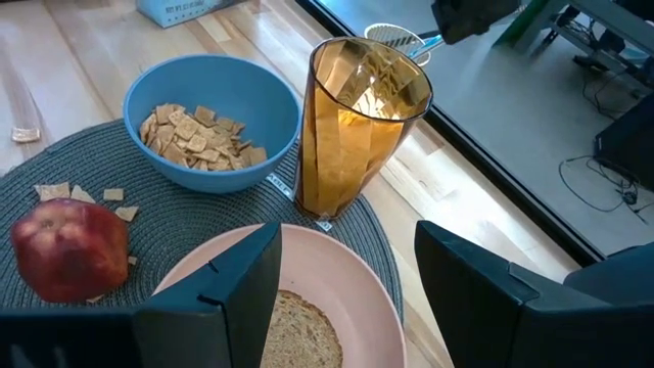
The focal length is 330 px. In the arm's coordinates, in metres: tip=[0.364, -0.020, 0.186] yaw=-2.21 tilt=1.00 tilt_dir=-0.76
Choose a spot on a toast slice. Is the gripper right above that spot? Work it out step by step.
Toast slice: pixel (302, 346)
Spot straight below the gripper: (295, 348)
Offset right in the image ≈ 0.006 m
Offset up in the image ≈ 0.002 m
Image right, in the arm's axes = (cos(yaw), sin(yaw)) = (cos(-2.21), sin(-2.21)) = (-0.597, -0.803)
Image up, in the arm's axes = (-sin(yaw), cos(yaw)) = (0.803, -0.597)
Move = offset right * image right + offset up * image up = 0.006 * (-0.597, -0.803) + 0.002 * (0.803, -0.597) = (-0.002, -0.006) m
Goal = tip + move = (0.364, -0.020) + (-0.002, -0.006) = (0.362, -0.026) m
Distance to move = sqrt((-0.002)^2 + (-0.006)^2) = 0.006 m
Lined up (within 0.02 m)? 0.006 < 0.02, so yes
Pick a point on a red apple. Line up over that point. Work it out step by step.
Red apple: pixel (68, 238)
Spot straight below the gripper: (295, 348)
Offset right in the image ≈ -0.149 m
Offset up in the image ≈ 0.041 m
Image right, in the arm's axes = (cos(yaw), sin(yaw)) = (cos(-2.21), sin(-2.21)) = (-0.597, -0.803)
Image up, in the arm's axes = (-sin(yaw), cos(yaw)) = (0.803, -0.597)
Move = offset right * image right + offset up * image up = -0.149 * (-0.597, -0.803) + 0.041 * (0.803, -0.597) = (0.122, 0.095) m
Goal = tip + move = (0.364, -0.020) + (0.122, 0.095) = (0.486, 0.075) m
Distance to move = sqrt(0.122^2 + 0.095^2) = 0.155 m
Lined up before the move (within 0.02 m)? 0.155 >= 0.02, so no
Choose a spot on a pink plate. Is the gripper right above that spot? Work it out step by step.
Pink plate: pixel (328, 275)
Spot straight below the gripper: (295, 348)
Offset right in the image ≈ 0.026 m
Offset up in the image ≈ 0.060 m
Image right, in the arm's axes = (cos(yaw), sin(yaw)) = (cos(-2.21), sin(-2.21)) = (-0.597, -0.803)
Image up, in the arm's axes = (-sin(yaw), cos(yaw)) = (0.803, -0.597)
Move = offset right * image right + offset up * image up = 0.026 * (-0.597, -0.803) + 0.060 * (0.803, -0.597) = (0.033, -0.057) m
Goal = tip + move = (0.364, -0.020) + (0.033, -0.057) = (0.397, -0.077) m
Distance to move = sqrt(0.033^2 + (-0.057)^2) = 0.066 m
Lined up (within 0.02 m)? 0.066 >= 0.02, so no
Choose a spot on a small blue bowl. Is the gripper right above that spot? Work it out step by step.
Small blue bowl: pixel (219, 82)
Spot straight below the gripper: (295, 348)
Offset right in the image ≈ -0.100 m
Offset up in the image ≈ 0.242 m
Image right, in the arm's axes = (cos(yaw), sin(yaw)) = (cos(-2.21), sin(-2.21)) = (-0.597, -0.803)
Image up, in the arm's axes = (-sin(yaw), cos(yaw)) = (0.803, -0.597)
Move = offset right * image right + offset up * image up = -0.100 * (-0.597, -0.803) + 0.242 * (0.803, -0.597) = (0.254, -0.064) m
Goal = tip + move = (0.364, -0.020) + (0.254, -0.064) = (0.618, -0.084) m
Distance to move = sqrt(0.254^2 + (-0.064)^2) = 0.262 m
Lined up (within 0.02 m)? 0.262 >= 0.02, so no
